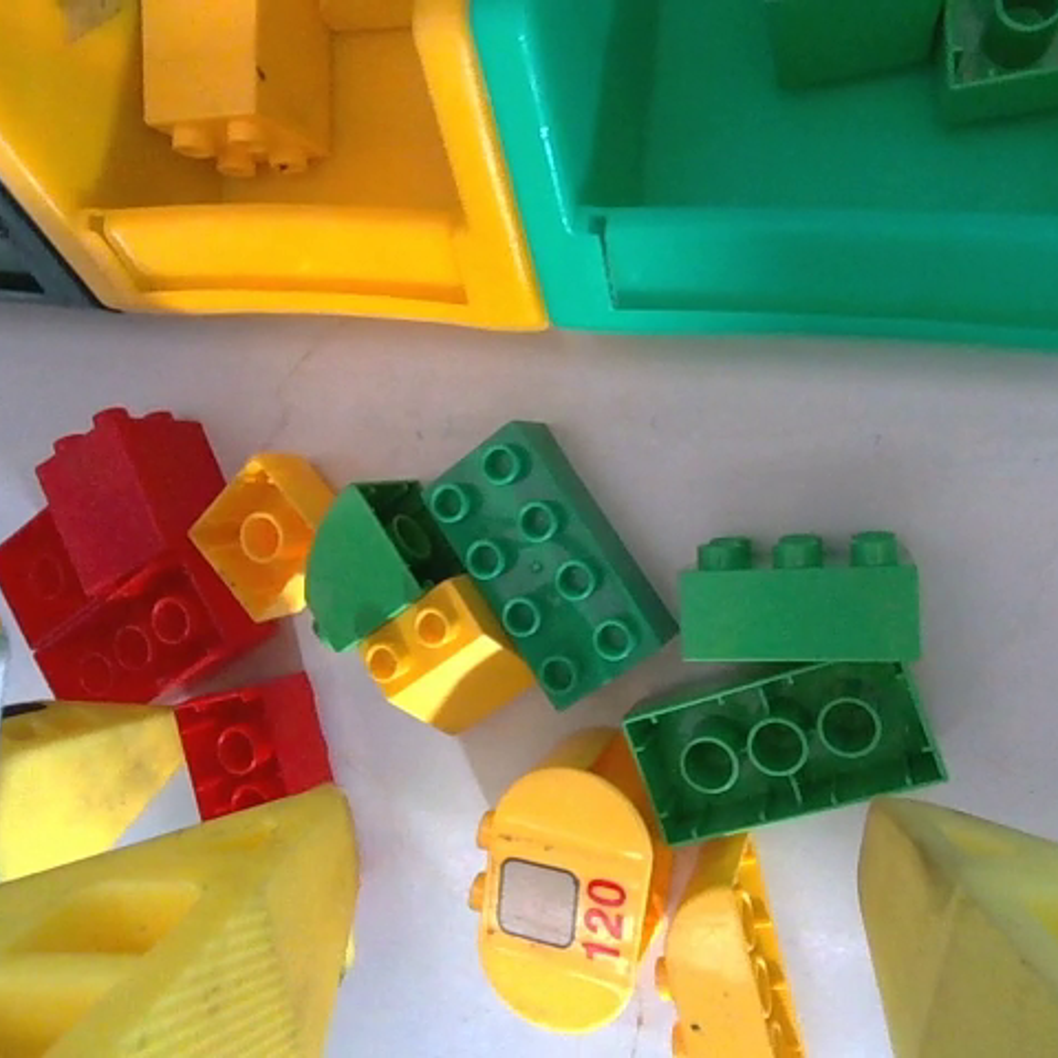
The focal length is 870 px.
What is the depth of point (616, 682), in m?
0.220
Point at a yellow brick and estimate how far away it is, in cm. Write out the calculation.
Location: (230, 76)
Edges: (144, 89), (331, 89)
Apparent span = 331 - 144 = 187 px
Actual span ~ 4.4 cm
Distance from the camera = focal length * actual span / apparent span = 870 * 4.4 / 187 = 20.5 cm
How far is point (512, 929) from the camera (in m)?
0.199
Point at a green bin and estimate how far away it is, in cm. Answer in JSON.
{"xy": [845, 265], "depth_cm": 15.9}
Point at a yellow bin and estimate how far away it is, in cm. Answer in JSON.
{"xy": [274, 247], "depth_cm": 19.2}
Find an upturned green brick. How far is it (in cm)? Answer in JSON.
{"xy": [790, 752], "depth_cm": 18.9}
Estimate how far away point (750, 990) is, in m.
0.183
